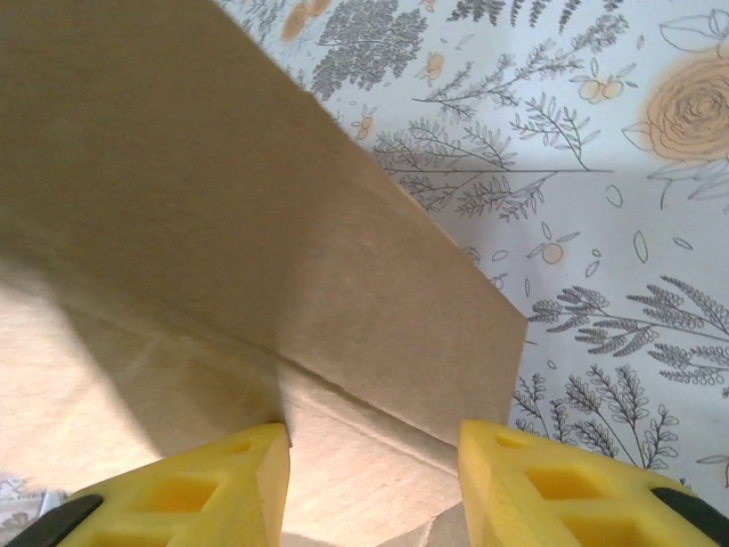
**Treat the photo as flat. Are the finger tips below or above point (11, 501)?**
above

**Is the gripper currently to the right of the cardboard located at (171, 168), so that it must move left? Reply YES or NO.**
YES

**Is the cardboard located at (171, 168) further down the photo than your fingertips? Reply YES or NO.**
NO

